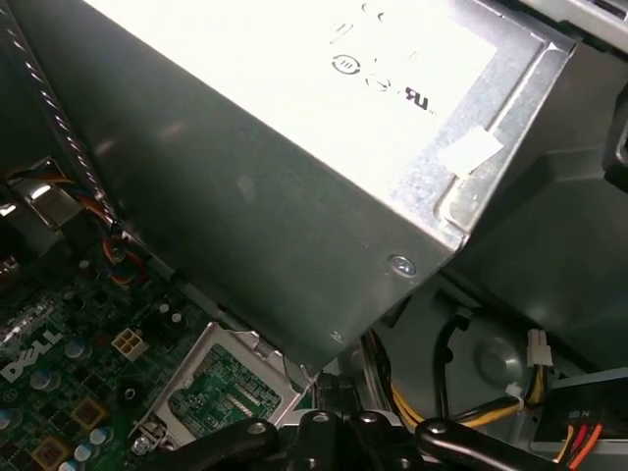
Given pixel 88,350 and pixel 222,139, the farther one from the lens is pixel 88,350.
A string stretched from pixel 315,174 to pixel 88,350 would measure 159 mm.
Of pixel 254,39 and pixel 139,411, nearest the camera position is pixel 254,39.
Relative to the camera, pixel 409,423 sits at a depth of 168 mm.
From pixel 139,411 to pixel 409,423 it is 119 mm.
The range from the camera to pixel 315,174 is 76 mm.
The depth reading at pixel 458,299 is 233 mm.
